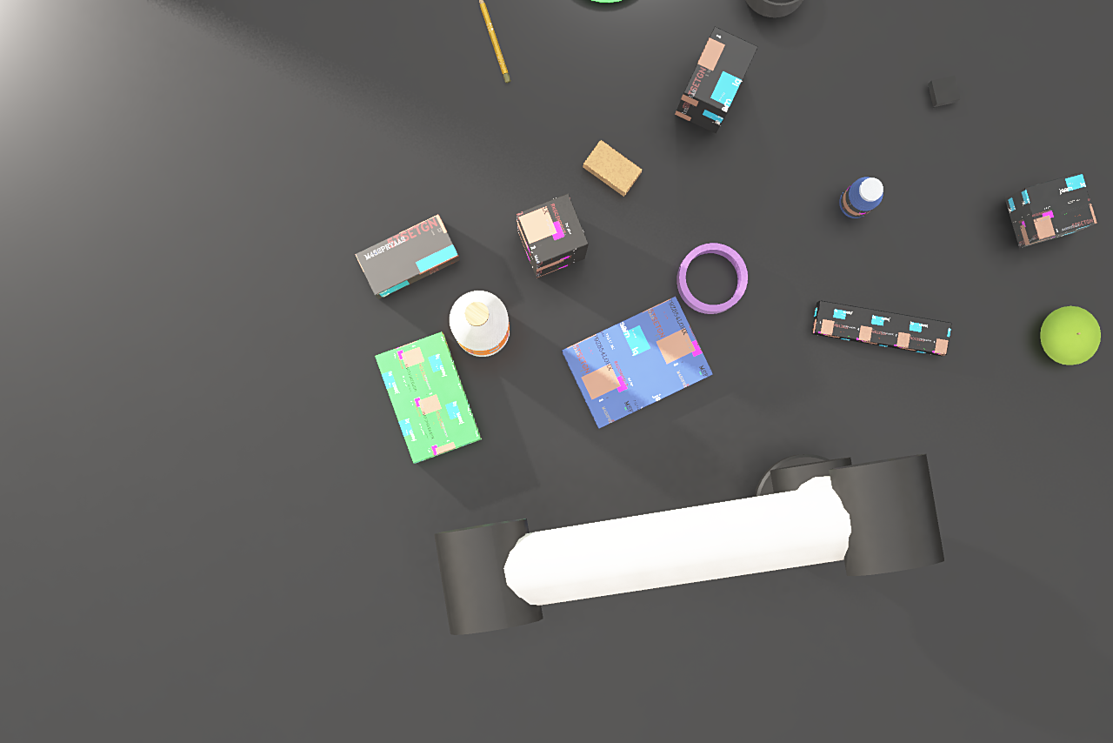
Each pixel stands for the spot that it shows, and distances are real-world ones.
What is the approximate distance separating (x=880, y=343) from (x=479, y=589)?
30.99 inches

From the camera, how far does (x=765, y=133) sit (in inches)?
114.01

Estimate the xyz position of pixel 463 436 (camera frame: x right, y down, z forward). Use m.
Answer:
(-0.125, 0.088, 2.810)

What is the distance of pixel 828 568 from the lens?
9.415ft

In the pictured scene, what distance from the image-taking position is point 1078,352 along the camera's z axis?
2819 millimetres

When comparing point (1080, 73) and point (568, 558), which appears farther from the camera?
point (1080, 73)

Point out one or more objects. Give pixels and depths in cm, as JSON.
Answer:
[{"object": "box", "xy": [612, 168], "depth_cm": 285.3}]

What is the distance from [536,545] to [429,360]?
21.06 inches

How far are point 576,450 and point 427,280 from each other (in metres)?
0.312

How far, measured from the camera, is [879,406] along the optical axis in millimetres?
2881

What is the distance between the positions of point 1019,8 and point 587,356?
77.8 cm

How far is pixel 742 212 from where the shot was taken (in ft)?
9.483

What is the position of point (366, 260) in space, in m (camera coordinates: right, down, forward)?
(-0.257, -0.150, 2.811)

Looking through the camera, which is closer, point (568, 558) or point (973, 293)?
point (568, 558)

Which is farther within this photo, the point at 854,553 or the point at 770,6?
the point at 770,6

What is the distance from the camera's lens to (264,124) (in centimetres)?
288.8

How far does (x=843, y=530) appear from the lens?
7.334ft

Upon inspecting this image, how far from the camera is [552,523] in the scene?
112.91 inches
